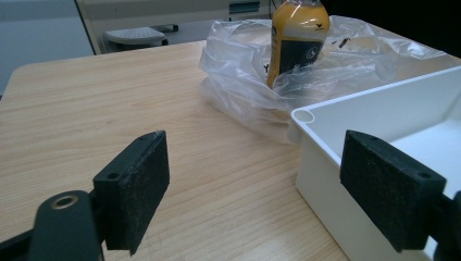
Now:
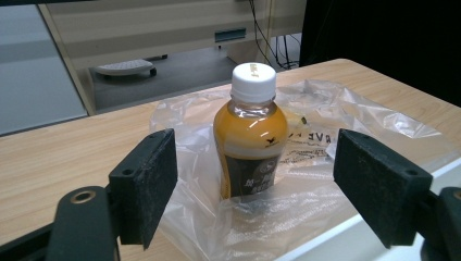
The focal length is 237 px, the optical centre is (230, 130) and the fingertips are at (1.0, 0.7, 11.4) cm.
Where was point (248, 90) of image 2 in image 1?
out of view
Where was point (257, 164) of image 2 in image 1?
[305, 48]
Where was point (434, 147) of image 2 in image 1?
[440, 64]
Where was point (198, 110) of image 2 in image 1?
[240, 37]
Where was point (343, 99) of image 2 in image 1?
[364, 32]
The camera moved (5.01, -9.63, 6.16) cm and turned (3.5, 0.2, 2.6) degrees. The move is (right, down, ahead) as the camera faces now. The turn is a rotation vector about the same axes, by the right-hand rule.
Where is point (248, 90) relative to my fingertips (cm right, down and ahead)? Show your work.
In image 1: out of view, so can't triangulate
Estimated depth ≈ 15.3 cm
Right of the camera = (x - centre x) · depth / focal length = (248 - 230) · 15.3 / 237 = 1.2 cm
Down from the camera = (y - centre y) · depth / focal length = (90 - 130) · 15.3 / 237 = -2.6 cm
From the fingertips = (right, down, depth) - fingertips = (1.2, -2.6, 15.3) - (1.0, 0.7, 11.4) = (0.2, -3.3, 3.9) cm
Between the fingers? no
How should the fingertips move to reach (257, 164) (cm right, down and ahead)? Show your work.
In image 1: (305, 48)
Lens distortion: small
With the camera's turn undone = (305, 48) rotated by (-3.5, -0.2, -2.6) degrees = (299, 61)
Disparity in y = 61 - 164 = -103 px
Pixels from centre = 61 - 130 = -69 px
Depth = (focal length · move down - pixels from centre · move ahead) / disparity = (237 · (-9.63) - (-69) · 6.16) / (-103) = (-2282.31 - (-425.04)) / (-103) = -1857.27 / (-103) = 18.0 cm
Right of the camera = (x - centre x) · depth / focal length = (257 - 230) · 18.0 / 237 = 2.1 cm
Down from the camera = (y - centre y) · depth / focal length = (164 - 130) · 18.0 / 237 = 2.6 cm
From the fingertips = (right, down, depth) - fingertips = (2.1, 2.6, 18.0) - (1.0, 0.7, 11.4) = (1.1, 1.9, 6.6) cm
Between the fingers? no
